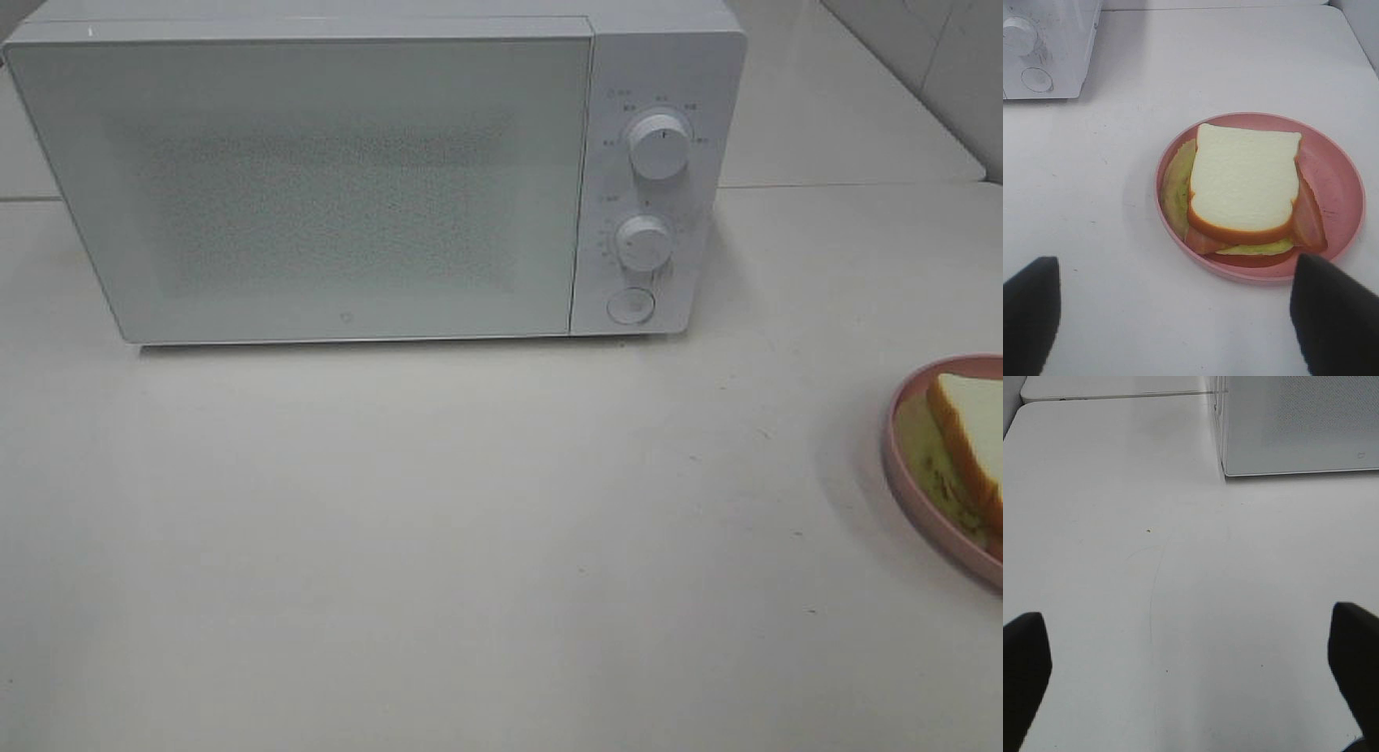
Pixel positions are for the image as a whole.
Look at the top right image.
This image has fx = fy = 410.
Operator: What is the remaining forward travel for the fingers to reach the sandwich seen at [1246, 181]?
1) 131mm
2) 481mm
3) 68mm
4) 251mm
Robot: 4)
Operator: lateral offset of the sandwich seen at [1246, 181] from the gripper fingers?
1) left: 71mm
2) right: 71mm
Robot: 2)
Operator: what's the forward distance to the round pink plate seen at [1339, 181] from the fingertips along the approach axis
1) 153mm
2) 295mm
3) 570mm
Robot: 2)
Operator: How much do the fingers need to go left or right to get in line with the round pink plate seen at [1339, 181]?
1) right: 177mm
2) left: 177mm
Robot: 1)
